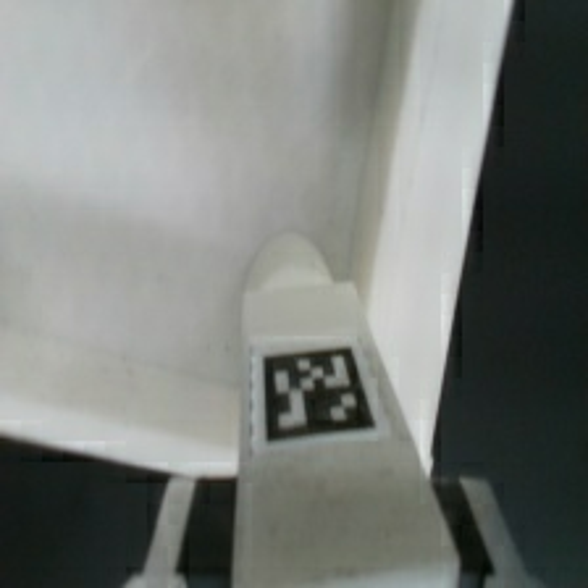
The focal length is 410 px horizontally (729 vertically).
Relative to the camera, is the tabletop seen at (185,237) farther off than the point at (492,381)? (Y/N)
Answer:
N
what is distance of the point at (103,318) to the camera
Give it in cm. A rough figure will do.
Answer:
Depth: 14 cm.
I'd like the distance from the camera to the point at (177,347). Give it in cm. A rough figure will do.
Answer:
I'd estimate 14 cm.
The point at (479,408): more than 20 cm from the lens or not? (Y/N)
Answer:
N
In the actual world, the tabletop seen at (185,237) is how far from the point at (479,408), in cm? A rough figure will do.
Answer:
Best guess: 12 cm.
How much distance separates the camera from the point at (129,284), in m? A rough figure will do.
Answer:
Somewhere near 0.14 m.
